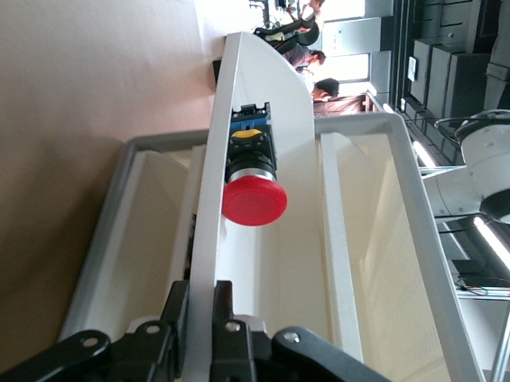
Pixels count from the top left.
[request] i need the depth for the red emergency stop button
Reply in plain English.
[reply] Its depth is about 20.0 centimetres.
